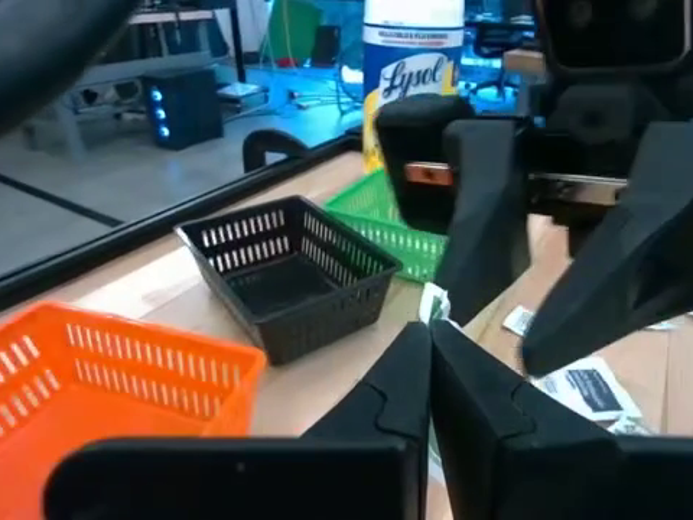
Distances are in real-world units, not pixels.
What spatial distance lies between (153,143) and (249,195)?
135.36 inches

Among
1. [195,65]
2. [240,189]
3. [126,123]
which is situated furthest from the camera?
[126,123]

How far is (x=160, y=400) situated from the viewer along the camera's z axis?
0.286m

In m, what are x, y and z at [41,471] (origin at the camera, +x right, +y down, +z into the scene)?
(-0.158, 0.110, 0.255)

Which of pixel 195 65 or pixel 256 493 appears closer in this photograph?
pixel 256 493

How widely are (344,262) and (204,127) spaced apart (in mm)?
3524

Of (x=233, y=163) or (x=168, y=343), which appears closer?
(x=168, y=343)

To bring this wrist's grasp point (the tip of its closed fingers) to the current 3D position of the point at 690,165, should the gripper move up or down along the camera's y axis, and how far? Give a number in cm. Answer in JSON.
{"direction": "up", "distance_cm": 4.4}

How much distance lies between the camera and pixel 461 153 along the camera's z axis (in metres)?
0.153

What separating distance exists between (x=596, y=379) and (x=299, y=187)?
0.419m

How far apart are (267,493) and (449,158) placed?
14.1 cm

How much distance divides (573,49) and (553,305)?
3.70 inches

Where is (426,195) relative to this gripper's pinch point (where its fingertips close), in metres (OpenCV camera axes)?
(0.010, -0.044, 0.064)

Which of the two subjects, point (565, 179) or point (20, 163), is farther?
point (20, 163)

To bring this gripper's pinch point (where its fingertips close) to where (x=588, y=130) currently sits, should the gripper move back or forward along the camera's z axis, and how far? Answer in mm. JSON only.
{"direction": "forward", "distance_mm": 39}

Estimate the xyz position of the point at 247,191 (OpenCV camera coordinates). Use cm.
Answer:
(-11.7, -8.2, 57.6)

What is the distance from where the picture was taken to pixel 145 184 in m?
2.945

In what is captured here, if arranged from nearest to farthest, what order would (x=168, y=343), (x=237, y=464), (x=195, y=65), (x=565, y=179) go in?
(x=237, y=464)
(x=565, y=179)
(x=168, y=343)
(x=195, y=65)

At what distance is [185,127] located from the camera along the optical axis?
3.490 metres

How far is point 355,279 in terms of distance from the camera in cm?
37.2

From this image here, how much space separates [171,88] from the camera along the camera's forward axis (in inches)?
130.44

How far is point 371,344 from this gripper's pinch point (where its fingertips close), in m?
0.231

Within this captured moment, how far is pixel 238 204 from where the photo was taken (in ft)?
1.840

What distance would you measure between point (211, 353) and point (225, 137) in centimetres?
373.5

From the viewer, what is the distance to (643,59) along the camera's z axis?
14.3 centimetres

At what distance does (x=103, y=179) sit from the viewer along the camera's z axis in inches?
118.45

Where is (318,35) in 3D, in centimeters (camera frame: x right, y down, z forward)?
(-28.5, -234.8, 493.7)
